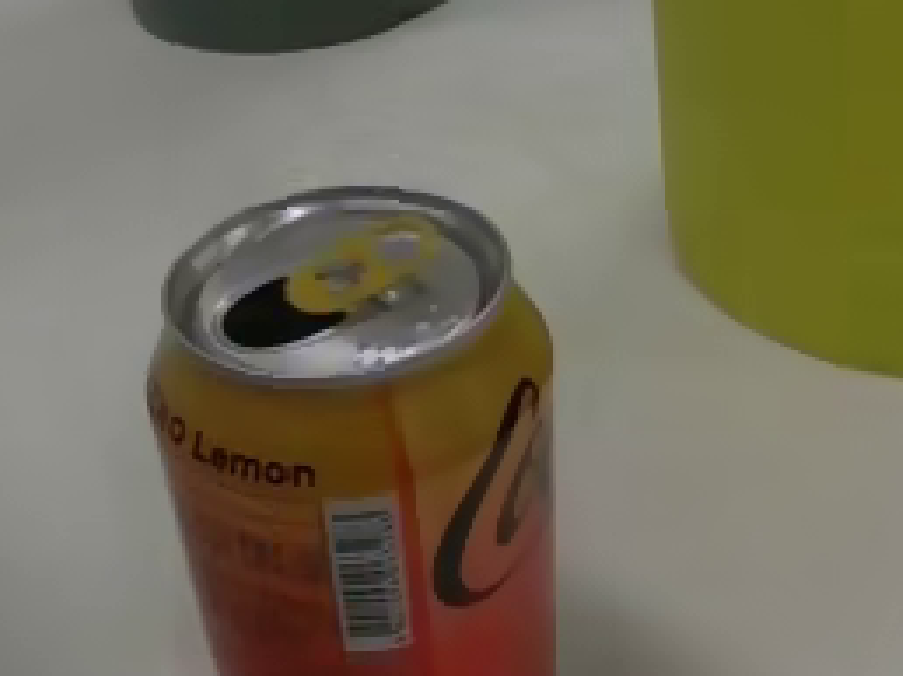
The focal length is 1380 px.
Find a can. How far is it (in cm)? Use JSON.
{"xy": [358, 446], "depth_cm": 19.8}
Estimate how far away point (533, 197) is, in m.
0.470
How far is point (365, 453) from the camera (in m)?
0.198
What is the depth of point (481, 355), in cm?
20.3
